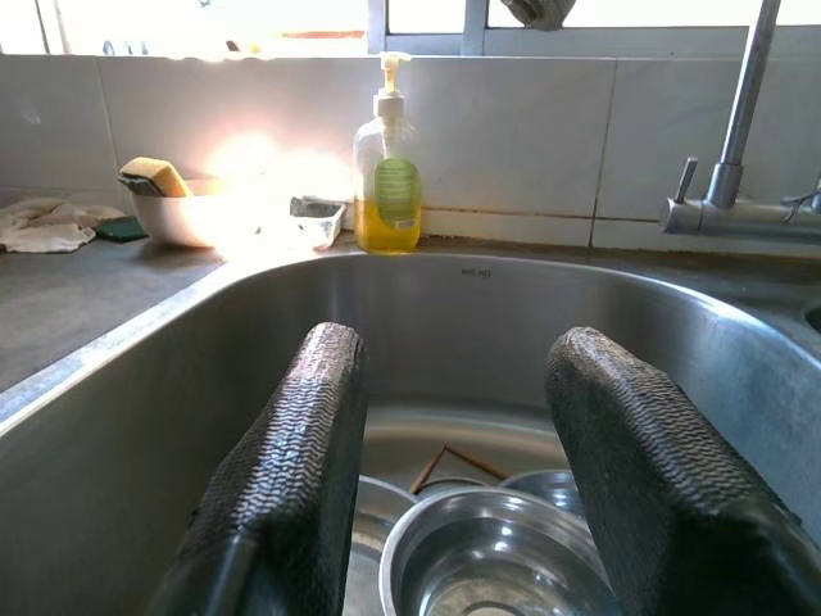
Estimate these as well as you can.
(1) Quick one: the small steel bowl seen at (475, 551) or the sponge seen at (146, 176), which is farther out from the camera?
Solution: the sponge
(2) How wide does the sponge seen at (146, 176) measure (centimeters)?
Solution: 3.6 cm
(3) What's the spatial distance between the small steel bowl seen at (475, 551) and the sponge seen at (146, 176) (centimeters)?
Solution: 44.0 cm
